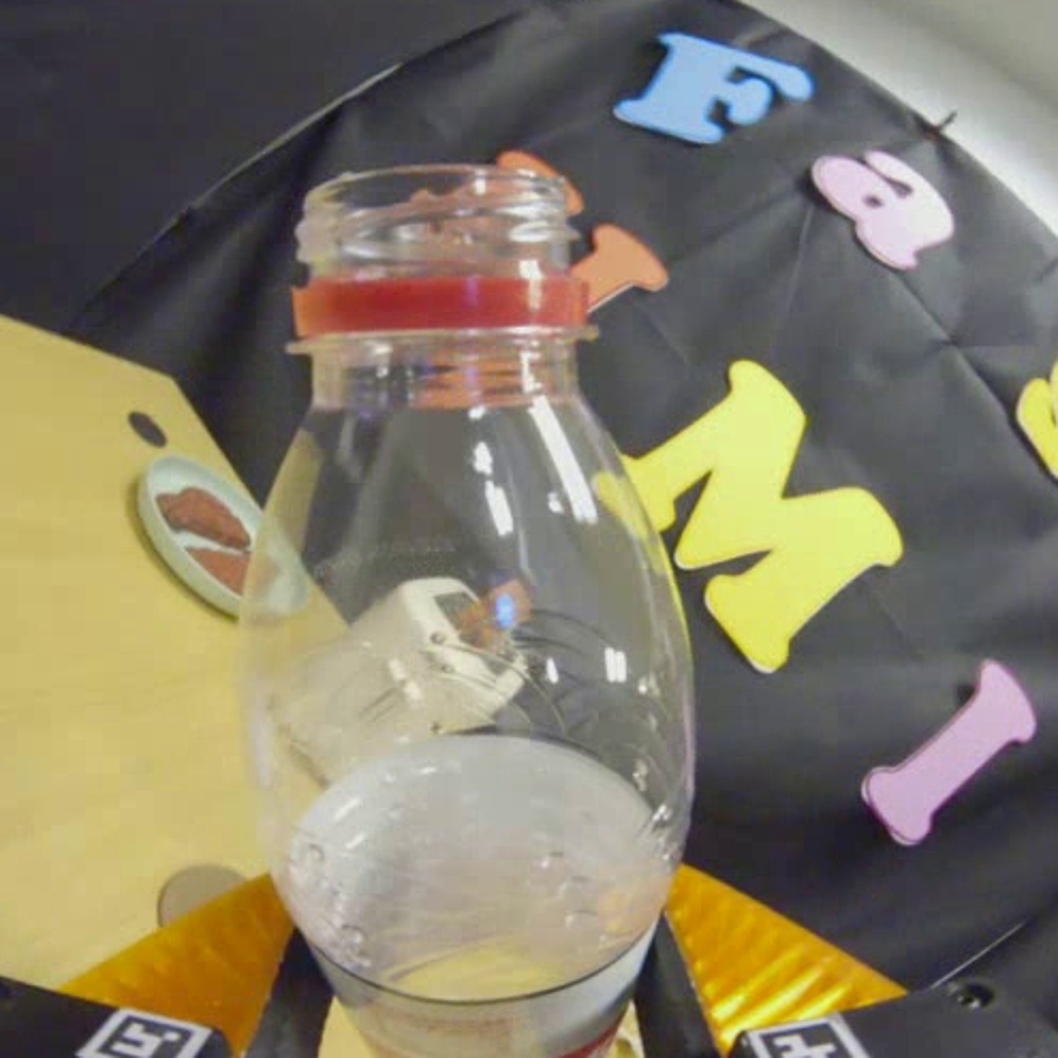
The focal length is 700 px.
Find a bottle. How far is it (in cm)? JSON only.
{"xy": [467, 646], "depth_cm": 7.7}
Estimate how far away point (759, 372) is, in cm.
83.6
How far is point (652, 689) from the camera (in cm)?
8.6
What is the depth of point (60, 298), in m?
0.889
